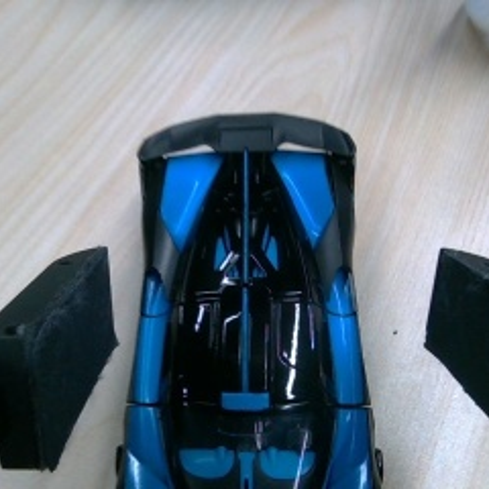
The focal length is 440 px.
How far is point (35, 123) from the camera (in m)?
0.19
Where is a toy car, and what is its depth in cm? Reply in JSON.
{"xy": [249, 416], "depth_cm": 11.2}
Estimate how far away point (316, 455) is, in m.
0.11
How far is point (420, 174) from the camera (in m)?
0.17
